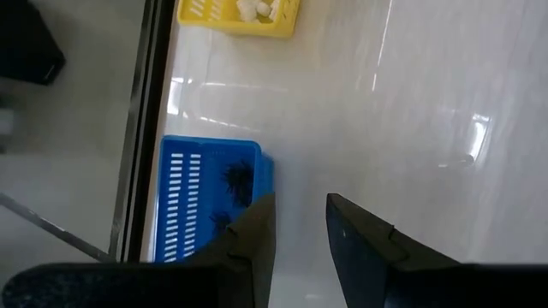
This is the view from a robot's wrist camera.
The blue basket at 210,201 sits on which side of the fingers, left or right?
That's left.

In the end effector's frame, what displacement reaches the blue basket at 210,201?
Move the gripper 0.086 m to the left, 0.100 m down and 0.182 m forward.

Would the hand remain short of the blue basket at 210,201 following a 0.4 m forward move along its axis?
no

